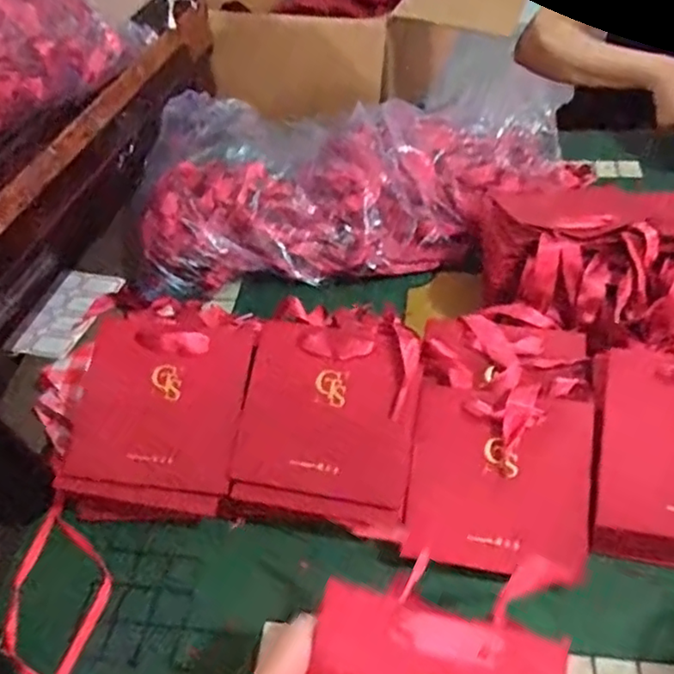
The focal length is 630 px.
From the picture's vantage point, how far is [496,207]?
735 mm

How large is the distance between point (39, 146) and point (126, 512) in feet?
1.147

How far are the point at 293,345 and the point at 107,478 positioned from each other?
19.4 cm

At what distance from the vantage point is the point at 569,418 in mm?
507

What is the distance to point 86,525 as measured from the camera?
542 millimetres

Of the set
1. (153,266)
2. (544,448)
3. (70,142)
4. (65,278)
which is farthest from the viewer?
(65,278)

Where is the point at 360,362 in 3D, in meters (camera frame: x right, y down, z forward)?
(0.020, 0.021, 0.528)

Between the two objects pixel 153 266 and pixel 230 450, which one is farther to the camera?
pixel 153 266

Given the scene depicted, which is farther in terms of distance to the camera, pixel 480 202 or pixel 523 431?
pixel 480 202

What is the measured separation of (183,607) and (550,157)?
1.960 feet

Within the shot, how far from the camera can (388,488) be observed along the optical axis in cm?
51.0

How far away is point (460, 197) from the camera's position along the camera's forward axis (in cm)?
73.7

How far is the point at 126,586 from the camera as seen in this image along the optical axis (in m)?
0.516

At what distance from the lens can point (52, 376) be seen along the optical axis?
0.646m

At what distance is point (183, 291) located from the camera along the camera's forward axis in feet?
2.364

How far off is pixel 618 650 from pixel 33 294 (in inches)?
24.75

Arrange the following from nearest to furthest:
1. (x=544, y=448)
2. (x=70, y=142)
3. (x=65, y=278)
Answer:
(x=544, y=448)
(x=70, y=142)
(x=65, y=278)

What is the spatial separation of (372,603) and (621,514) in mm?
235

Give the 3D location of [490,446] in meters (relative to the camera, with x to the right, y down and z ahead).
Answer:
(0.124, 0.089, 0.509)

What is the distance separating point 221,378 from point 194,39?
54.4 cm

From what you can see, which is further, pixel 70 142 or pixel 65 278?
pixel 65 278

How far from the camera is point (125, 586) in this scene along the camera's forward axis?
0.516m

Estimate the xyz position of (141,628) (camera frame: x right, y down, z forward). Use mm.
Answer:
(-156, 233, 501)
